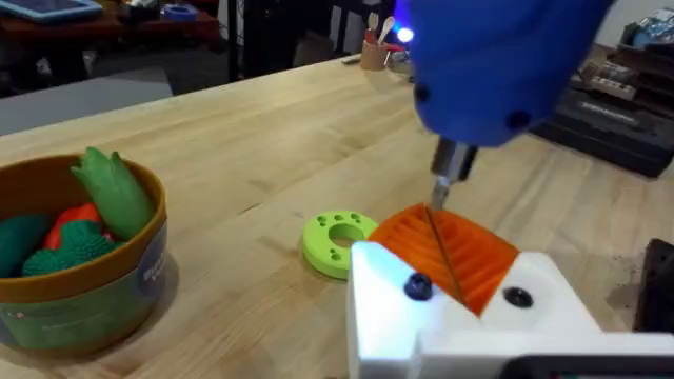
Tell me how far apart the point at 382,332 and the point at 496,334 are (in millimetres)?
23

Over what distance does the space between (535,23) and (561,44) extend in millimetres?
11

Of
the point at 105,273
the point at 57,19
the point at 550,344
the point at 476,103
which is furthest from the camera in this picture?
the point at 57,19

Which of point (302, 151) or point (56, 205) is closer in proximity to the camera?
point (56, 205)

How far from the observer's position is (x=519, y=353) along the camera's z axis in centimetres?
7.0

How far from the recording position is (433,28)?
4.22 inches

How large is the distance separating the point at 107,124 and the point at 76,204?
0.807ft

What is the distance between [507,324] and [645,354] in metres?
0.024

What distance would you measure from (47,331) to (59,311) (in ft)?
0.073

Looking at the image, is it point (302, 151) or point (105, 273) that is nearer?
point (105, 273)

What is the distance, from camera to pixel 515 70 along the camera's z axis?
10.4cm

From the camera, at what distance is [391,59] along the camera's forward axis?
0.856m

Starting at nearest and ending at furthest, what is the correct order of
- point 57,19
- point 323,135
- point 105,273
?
point 105,273
point 323,135
point 57,19

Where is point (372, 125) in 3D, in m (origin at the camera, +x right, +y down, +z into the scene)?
(0.062, -0.110, 0.622)

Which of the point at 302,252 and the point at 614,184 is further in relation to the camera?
the point at 614,184

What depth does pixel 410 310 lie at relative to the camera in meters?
0.088

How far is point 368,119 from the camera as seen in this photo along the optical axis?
63.8 centimetres

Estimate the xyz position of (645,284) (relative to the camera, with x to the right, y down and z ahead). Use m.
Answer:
(0.319, 0.094, 0.393)

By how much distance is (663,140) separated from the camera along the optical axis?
23.79 inches

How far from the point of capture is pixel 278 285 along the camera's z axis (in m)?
0.343

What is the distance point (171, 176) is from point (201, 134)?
4.01 inches

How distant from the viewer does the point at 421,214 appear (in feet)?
0.451

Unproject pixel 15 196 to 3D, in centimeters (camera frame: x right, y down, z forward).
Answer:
(-23.1, 0.2, 27.8)
